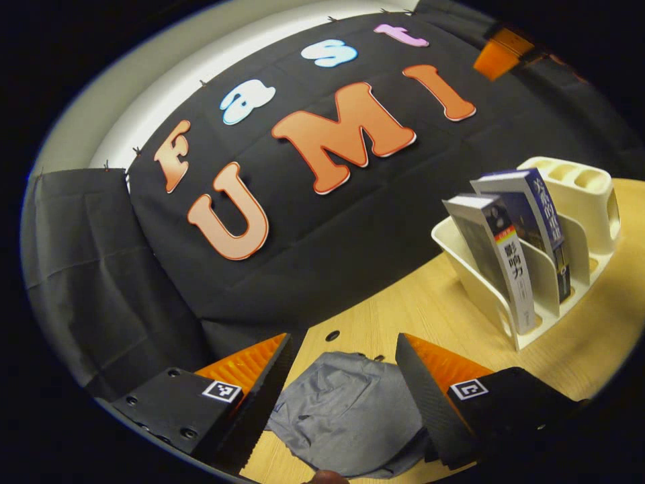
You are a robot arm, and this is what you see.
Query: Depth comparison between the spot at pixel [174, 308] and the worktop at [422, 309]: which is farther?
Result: spot at pixel [174, 308]
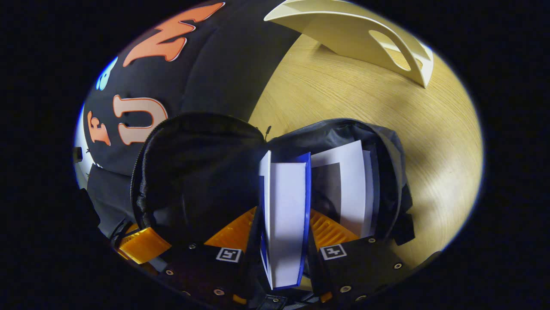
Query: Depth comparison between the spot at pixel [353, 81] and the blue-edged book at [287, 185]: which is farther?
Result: spot at pixel [353, 81]
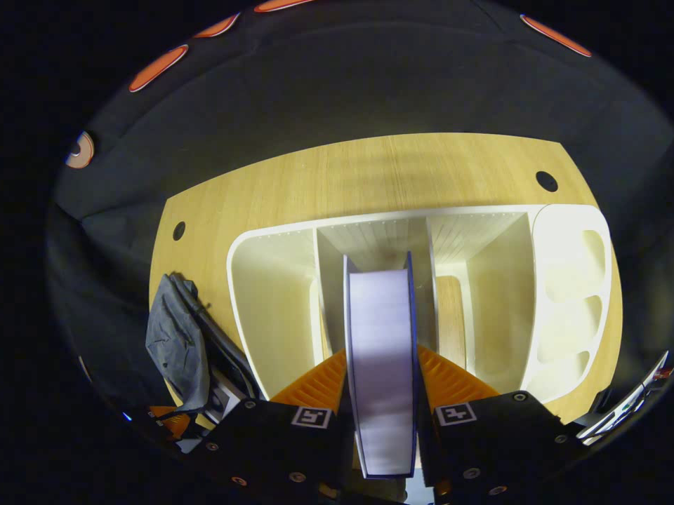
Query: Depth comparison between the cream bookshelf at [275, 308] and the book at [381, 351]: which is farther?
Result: cream bookshelf
